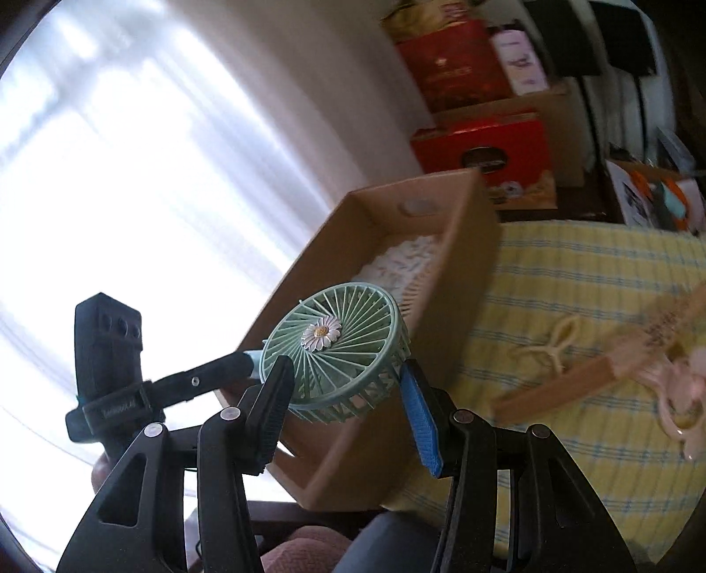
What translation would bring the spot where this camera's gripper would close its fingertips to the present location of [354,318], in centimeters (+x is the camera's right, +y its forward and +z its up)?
(0.3, 1.1, 2.3)

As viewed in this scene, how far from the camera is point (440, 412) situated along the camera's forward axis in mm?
79

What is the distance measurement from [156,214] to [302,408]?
391 mm

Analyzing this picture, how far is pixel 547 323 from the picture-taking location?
232 mm

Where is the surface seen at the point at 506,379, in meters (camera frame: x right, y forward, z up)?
(0.161, 0.228, -0.087)

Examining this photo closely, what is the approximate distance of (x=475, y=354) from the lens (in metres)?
0.266

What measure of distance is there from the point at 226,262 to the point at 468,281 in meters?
0.372

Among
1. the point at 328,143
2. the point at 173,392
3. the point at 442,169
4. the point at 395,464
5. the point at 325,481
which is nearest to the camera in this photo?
the point at 173,392

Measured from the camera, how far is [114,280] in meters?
0.321

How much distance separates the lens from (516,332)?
0.820 ft

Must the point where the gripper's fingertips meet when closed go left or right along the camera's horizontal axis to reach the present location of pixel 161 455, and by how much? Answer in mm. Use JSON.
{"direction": "left", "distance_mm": 53}

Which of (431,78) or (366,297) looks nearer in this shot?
(366,297)

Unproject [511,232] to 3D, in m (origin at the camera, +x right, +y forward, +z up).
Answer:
(0.234, 0.327, 0.084)

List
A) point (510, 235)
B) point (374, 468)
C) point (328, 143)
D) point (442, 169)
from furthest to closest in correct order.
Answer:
point (442, 169)
point (328, 143)
point (510, 235)
point (374, 468)

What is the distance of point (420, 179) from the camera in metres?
0.342

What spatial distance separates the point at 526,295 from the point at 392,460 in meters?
0.231

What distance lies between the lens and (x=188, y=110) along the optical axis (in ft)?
0.923

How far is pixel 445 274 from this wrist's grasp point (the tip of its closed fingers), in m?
0.138

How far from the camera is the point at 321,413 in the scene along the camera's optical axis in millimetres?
113

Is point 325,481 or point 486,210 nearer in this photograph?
point 325,481

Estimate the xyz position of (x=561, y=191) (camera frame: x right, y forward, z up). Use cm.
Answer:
(55.9, 50.1, 26.1)

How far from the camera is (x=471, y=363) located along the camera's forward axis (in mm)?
262

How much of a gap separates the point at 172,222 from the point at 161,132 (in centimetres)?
14.7

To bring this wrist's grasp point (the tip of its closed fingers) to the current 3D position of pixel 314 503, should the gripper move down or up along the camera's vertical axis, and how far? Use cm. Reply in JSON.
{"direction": "down", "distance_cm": 11.9}

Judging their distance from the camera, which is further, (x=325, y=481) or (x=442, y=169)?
(x=442, y=169)

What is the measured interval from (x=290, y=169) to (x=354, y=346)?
348 millimetres
